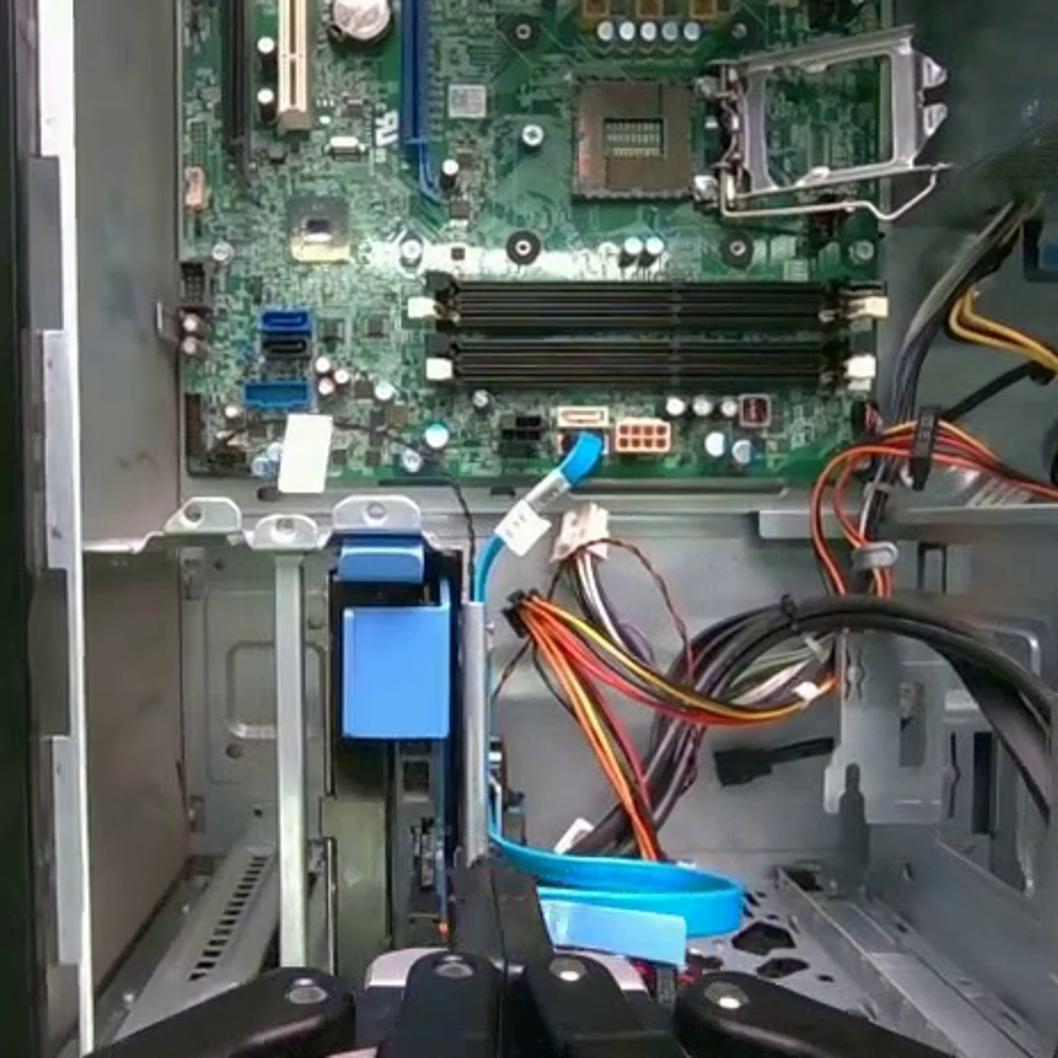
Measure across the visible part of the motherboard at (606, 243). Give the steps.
Real size ≈ 24.4 cm
Endpoints: (181, 243), (879, 243)
Size in the image = 879 - 181 = 698 px
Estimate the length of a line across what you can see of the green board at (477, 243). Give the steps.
Real size ≈ 24.4 cm
Endpoints: (181, 243), (876, 243)
Size in the image = 876 - 181 = 695 px
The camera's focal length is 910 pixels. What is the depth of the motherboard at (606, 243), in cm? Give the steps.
Depth = focal length × real size / size in the image = 910 × 24.4 / 698 = 31.8 cm
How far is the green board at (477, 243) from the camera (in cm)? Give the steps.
Depth = focal length × real size / size in the image = 910 × 24.4 / 695 = 31.9 cm
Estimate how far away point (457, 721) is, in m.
0.190
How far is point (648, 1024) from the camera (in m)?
0.096
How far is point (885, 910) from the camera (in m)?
0.311
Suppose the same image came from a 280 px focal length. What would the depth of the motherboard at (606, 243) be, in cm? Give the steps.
Depth = focal length × real size / size in the image = 280 × 24.4 / 698 = 9.8 cm
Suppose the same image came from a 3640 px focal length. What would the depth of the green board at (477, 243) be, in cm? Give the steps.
Depth = focal length × real size / size in the image = 3640 × 24.4 / 695 = 127.8 cm
